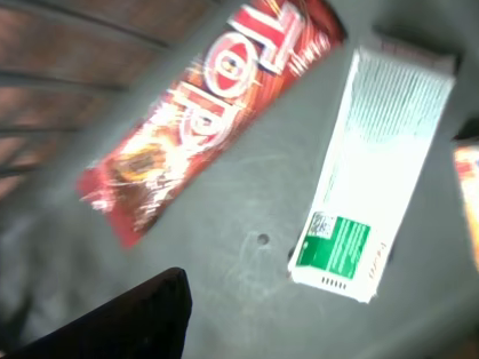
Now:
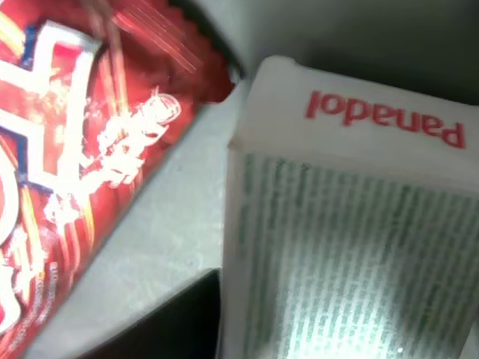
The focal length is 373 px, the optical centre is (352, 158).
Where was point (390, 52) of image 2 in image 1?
[406, 32]
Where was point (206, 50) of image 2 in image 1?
[336, 24]
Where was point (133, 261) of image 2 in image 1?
[273, 122]
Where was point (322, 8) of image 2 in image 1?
[383, 13]
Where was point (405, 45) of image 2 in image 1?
[412, 30]
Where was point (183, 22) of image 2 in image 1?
[329, 12]
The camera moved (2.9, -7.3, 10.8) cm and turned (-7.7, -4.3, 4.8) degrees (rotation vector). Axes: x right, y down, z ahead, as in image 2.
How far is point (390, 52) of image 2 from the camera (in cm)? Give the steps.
In image 1: (406, 32)
Lens distortion: small
Corrected for the turn = (406, 32) rotated by (7.7, 4.3, -4.8) degrees = (425, -35)
Shift in y = -35 − 52 = -87 px
Pixels from centre = -35 − 158 = -193 px
Depth = (focal length × move down − pixels from centre × move ahead) ÷ shift = (373 × (-7.3) − (-193) × 10.8) ÷ (-87) = (-2722.9 − (-2084.4)) ÷ (-87) = -638.5 ÷ (-87) = 7.3 cm
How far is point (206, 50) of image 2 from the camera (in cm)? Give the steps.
In image 1: (336, 24)
Lens distortion: small
Corrected for the turn = (336, 24) rotated by (7.7, 4.3, -4.8) degrees = (350, -35)
Shift in x = 350 − 206 = 144 px
Pixels from centre = 350 − 352 = -2 px
Depth = (focal length × move right − pixels from centre × move ahead) ÷ shift = (373 × 2.9 − (-2) × 10.8) ÷ 144 = (1081.7 − (-21.6)) ÷ 144 = 1103.3 ÷ 144 = 7.7 cm
